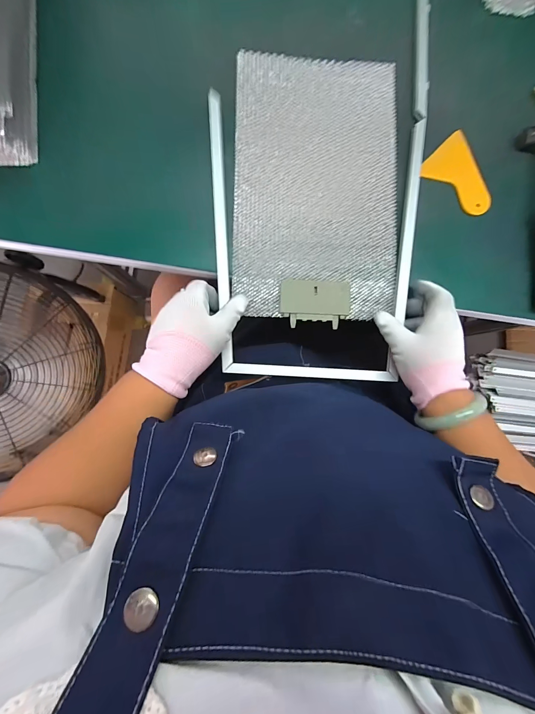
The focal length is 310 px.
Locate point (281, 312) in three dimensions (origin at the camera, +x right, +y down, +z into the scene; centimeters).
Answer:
(1.7, -5.4, 37.1)

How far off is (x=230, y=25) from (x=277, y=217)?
0.35 m

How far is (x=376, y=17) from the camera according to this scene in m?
0.43

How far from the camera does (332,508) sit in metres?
0.19

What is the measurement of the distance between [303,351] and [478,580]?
1.130ft

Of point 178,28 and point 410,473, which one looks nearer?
point 410,473

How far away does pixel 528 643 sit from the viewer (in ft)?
0.46

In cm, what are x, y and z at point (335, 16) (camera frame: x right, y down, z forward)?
(9.9, -49.7, 44.8)

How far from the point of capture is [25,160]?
0.36m

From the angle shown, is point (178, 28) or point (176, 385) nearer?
point (176, 385)

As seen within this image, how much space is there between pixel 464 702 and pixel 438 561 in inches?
2.23

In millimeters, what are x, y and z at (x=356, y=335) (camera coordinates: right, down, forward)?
(131, -32, 454)

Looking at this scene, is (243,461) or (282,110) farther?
(282,110)

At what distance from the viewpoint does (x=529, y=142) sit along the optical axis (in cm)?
39.3

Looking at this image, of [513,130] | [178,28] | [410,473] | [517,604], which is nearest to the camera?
[517,604]

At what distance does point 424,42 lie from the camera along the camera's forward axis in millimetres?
396

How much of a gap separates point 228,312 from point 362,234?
199mm

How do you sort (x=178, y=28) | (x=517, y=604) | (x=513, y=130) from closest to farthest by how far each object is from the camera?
(x=517, y=604) → (x=513, y=130) → (x=178, y=28)

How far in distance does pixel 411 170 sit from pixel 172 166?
14.60 inches

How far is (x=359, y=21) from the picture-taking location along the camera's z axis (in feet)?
1.44

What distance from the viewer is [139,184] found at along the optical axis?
492 millimetres

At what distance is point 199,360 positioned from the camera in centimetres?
30.9

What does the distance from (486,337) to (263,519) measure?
1233mm
